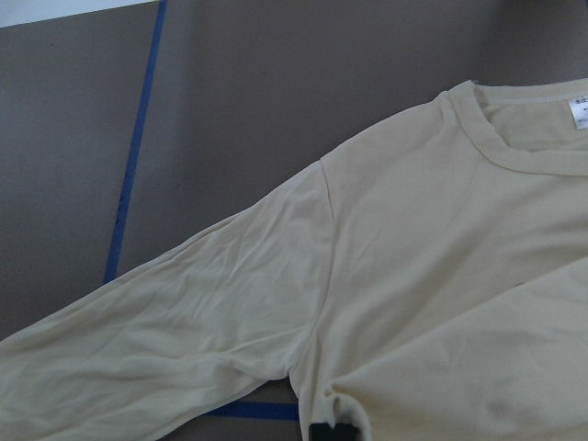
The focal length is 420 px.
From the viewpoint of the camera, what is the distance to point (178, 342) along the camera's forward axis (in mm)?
314

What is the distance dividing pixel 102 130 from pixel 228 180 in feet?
0.485

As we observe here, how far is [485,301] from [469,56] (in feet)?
0.670

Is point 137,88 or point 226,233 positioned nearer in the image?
point 226,233

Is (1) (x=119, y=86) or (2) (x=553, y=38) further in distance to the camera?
(1) (x=119, y=86)

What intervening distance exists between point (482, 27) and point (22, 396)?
475 millimetres

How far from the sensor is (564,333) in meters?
0.254

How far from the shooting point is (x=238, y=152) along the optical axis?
366mm

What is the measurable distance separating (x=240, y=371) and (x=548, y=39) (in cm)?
35.1

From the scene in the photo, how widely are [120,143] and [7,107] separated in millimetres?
160

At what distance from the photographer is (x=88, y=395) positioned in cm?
31.3

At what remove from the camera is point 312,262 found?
1.034ft

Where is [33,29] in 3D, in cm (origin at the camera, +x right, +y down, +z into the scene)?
(-30.4, -22.0, 49.1)

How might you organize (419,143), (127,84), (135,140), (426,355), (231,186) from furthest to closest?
1. (127,84)
2. (135,140)
3. (231,186)
4. (419,143)
5. (426,355)

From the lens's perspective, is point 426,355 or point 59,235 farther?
point 59,235

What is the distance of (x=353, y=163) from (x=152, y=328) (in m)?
0.200

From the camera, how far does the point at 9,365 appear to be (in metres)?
0.332

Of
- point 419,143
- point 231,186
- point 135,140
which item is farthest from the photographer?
point 135,140

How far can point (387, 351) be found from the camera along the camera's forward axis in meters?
0.279

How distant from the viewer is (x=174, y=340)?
12.40 inches

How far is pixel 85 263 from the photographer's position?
0.358 meters

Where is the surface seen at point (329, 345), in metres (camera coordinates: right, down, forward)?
(0.023, 0.086, 0.289)

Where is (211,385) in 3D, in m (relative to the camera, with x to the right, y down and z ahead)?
(-0.058, 0.115, 0.294)
